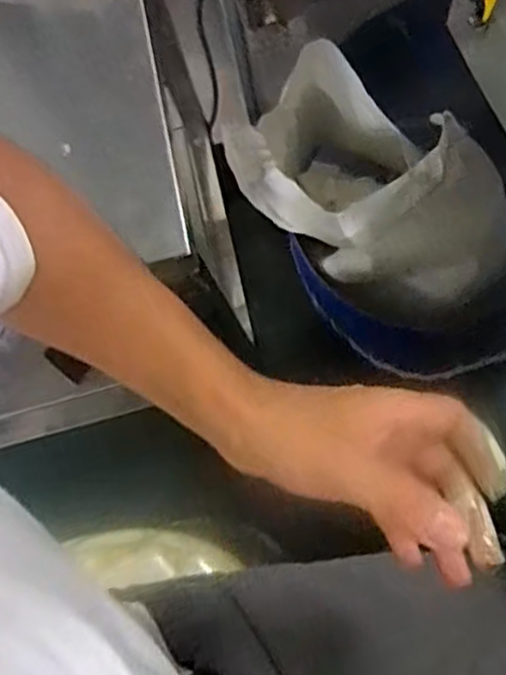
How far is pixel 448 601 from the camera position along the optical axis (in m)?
0.617

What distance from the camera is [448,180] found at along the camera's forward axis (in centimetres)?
76.5

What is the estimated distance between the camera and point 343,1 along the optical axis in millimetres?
945

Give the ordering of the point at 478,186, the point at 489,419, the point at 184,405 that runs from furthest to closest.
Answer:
the point at 489,419
the point at 478,186
the point at 184,405

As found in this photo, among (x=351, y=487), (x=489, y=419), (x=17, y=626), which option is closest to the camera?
(x=17, y=626)

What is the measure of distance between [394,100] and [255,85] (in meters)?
0.278

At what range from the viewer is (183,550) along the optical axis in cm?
76.6

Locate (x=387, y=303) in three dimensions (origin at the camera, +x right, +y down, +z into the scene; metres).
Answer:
(0.193, -0.054, 0.952)

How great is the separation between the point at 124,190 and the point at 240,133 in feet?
1.353

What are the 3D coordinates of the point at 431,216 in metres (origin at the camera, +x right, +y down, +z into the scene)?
(0.220, -0.151, 0.792)

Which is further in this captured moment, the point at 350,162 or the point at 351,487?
the point at 350,162

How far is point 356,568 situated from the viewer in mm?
652

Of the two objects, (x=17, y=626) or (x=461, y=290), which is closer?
(x=17, y=626)

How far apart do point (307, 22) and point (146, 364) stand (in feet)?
2.569

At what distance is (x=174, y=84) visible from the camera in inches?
40.69

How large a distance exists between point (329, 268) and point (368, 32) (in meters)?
0.467

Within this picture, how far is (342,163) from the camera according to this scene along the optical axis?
1.064m

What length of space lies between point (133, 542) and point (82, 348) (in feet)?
1.367

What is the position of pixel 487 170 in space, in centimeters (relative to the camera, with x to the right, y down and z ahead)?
(28.5, -20.2, 76.4)

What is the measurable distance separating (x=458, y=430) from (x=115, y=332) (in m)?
0.209

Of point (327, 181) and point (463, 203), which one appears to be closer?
point (463, 203)

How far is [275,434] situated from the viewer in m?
0.375

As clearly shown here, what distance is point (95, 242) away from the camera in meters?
0.402
